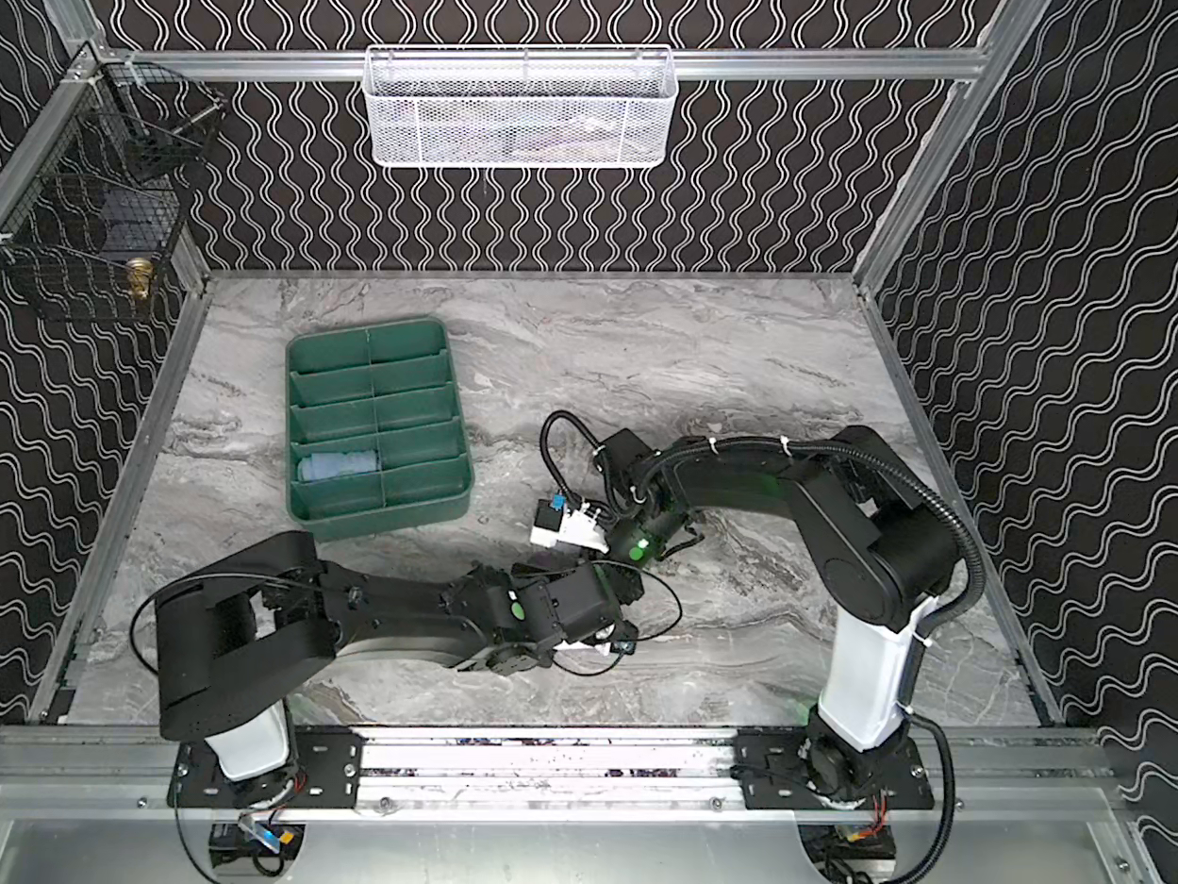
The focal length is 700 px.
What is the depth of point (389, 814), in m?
0.739
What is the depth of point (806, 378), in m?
1.100
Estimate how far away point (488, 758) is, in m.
0.779
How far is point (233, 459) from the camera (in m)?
1.000
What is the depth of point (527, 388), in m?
1.081
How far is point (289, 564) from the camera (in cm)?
47.4
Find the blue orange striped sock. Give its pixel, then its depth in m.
(330, 462), 0.947 m
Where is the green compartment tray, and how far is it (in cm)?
(389, 388), 102.4 cm
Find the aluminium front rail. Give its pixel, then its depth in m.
(456, 777), 0.767 m
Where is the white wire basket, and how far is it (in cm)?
(535, 108), 104.0 cm
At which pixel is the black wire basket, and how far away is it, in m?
(98, 215), 0.939 m
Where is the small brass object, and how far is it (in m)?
(138, 270), 0.831 m
